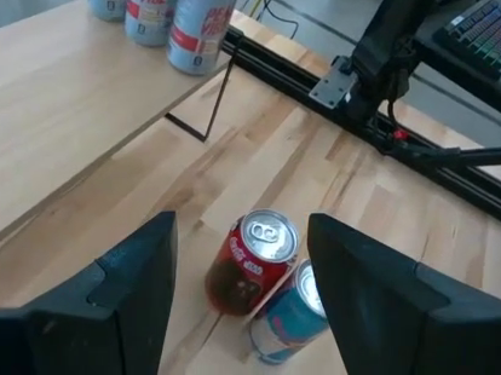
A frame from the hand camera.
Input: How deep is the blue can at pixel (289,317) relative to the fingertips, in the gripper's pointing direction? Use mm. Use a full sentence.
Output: In the gripper's forward direction, the gap from the tips to the blue can at pixel (289,317) measures 163mm.
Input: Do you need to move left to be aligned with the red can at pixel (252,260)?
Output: no
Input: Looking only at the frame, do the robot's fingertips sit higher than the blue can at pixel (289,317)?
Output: Yes.
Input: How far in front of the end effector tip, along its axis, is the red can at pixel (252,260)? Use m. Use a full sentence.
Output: Looking down the gripper's axis, the fingertips are behind the red can at pixel (252,260) by 0.189m.
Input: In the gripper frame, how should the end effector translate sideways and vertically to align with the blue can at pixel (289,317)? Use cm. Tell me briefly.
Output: It's 5.7cm right and 17.7cm down in the gripper's frame.
